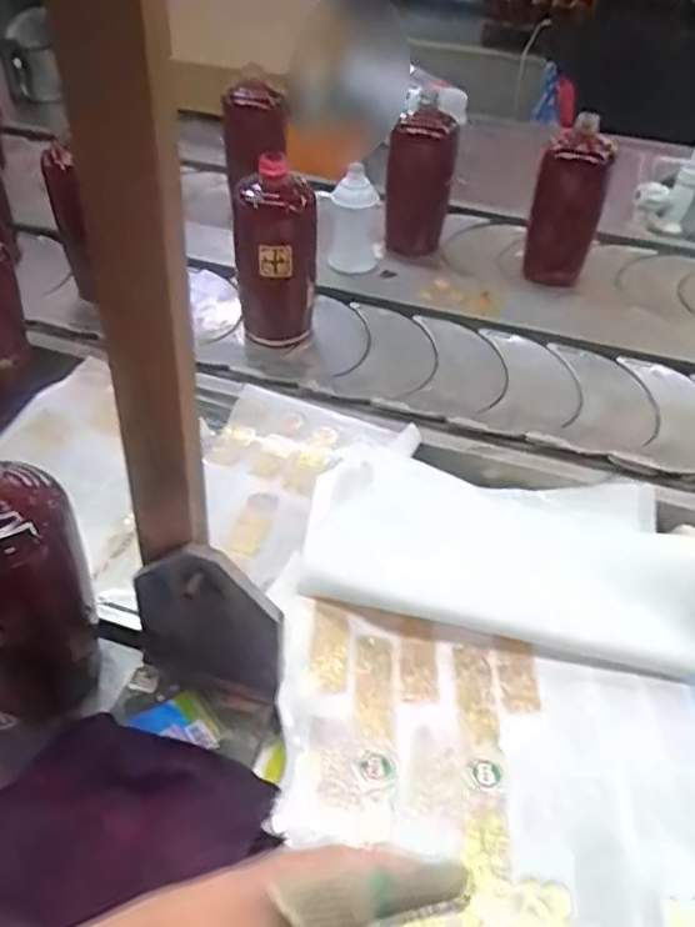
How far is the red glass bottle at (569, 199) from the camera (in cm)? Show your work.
Endpoints: (591, 112), (546, 285)
Physical size ~ 21.8 cm
Apparent size = sqrt((591 - 546)**2 + (285 - 112)**2) = 179 px
Focal length ~ 720 px
Distance from the camera = focal length * physical size / apparent size = 720 * 21.8 / 179 = 87.7 cm
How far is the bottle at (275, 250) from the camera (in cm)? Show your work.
Endpoints: (276, 153), (276, 349)
Physical size ~ 20.0 cm
Apparent size = 349 - 153 = 196 px
Distance from the camera = focal length * physical size / apparent size = 720 * 20.0 / 196 = 73.5 cm
